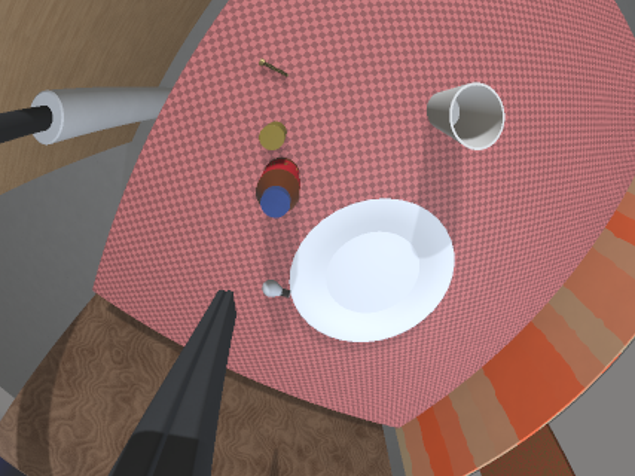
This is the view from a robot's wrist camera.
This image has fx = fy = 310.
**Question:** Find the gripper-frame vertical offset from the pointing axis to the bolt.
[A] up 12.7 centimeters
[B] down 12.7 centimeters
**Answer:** A

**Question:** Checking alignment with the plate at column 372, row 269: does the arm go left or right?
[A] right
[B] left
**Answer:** A

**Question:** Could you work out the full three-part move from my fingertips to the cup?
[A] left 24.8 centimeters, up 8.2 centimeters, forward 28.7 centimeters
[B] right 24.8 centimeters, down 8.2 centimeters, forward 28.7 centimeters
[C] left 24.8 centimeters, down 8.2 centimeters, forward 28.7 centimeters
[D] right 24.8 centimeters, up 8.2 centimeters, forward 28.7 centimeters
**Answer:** D

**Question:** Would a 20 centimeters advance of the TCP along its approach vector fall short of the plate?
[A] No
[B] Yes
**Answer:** B

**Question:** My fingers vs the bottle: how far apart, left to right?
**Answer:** right 0.1 centimeters

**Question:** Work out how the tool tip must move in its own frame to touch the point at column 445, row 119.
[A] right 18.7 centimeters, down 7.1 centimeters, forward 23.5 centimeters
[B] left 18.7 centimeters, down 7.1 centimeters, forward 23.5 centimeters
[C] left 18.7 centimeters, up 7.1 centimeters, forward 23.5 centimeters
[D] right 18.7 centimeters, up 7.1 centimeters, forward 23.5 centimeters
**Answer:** D

